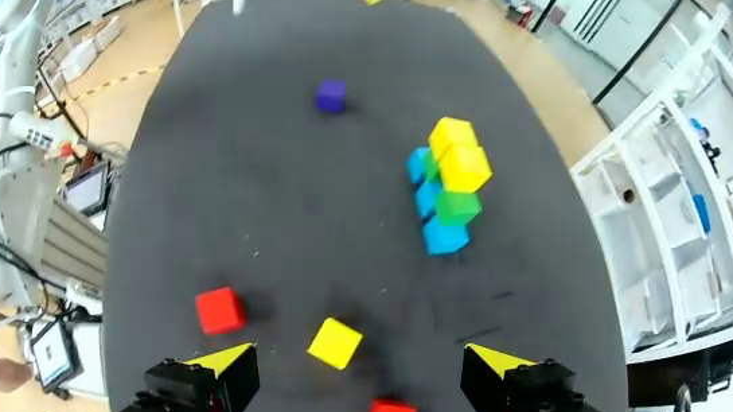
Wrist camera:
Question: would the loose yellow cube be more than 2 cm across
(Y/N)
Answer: Y

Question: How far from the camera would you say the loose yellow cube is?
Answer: approximately 20.7 cm

